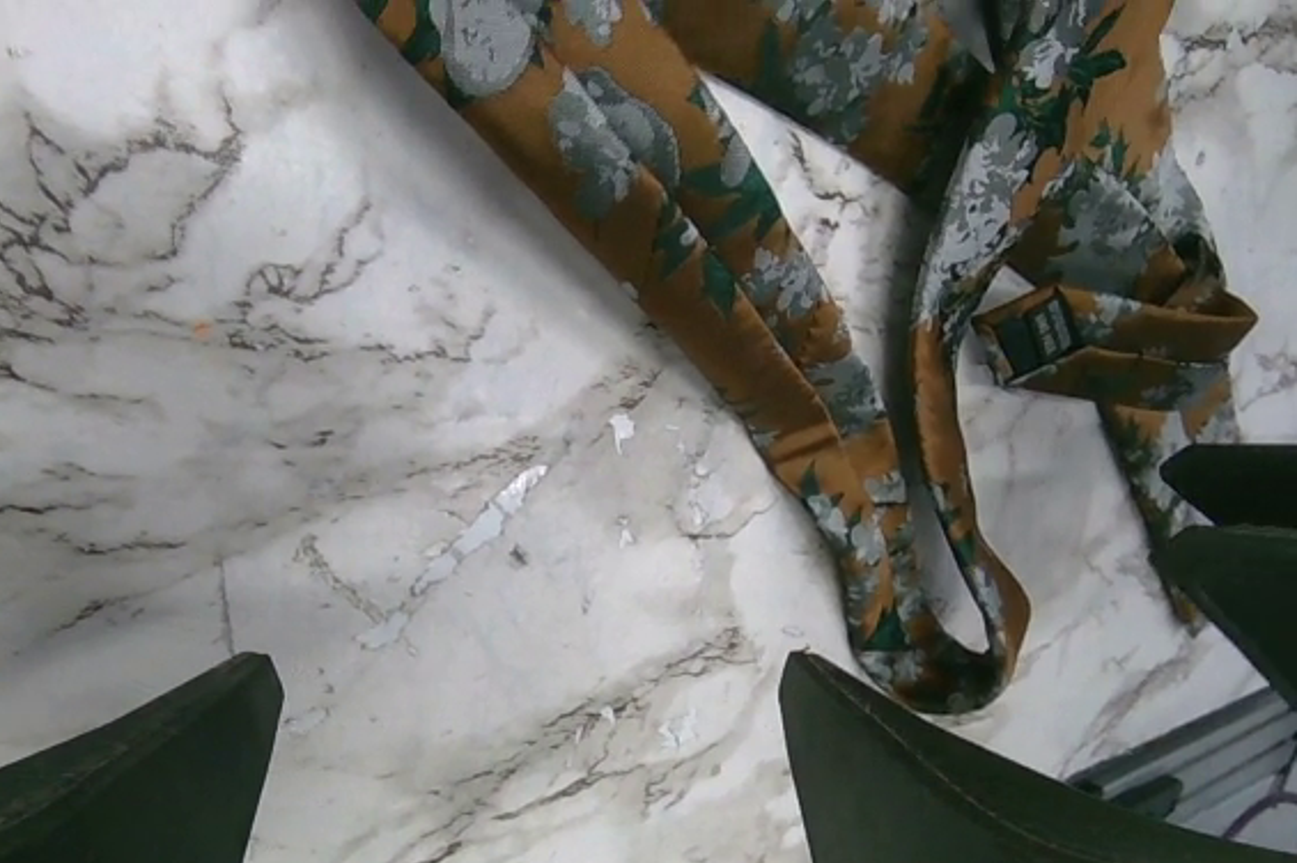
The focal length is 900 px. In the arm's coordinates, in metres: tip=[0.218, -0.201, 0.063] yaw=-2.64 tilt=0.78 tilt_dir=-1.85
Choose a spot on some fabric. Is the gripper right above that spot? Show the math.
Fabric: at (1038, 159)
Going straight down, the gripper lands at: (396, 579)
Offset right in the image ≈ 0.163 m
Offset up in the image ≈ 0.086 m
Image right, in the arm's axes = (cos(yaw), sin(yaw)) = (cos(-2.64), sin(-2.64)) = (-0.877, -0.481)
Image up, in the arm's axes = (-sin(yaw), cos(yaw)) = (0.481, -0.877)
Move = offset right × image right + offset up × image up = 0.163 × (-0.877, -0.481) + 0.086 × (0.481, -0.877) = (-0.102, -0.154) m
Target = tip + move = (0.218, -0.201) + (-0.102, -0.154) = (0.116, -0.355) m
Length of the move = √((-0.102)² + (-0.154)²) = 0.185 m
Lined up (within 0.02 m)? 0.185 ≥ 0.02, so no
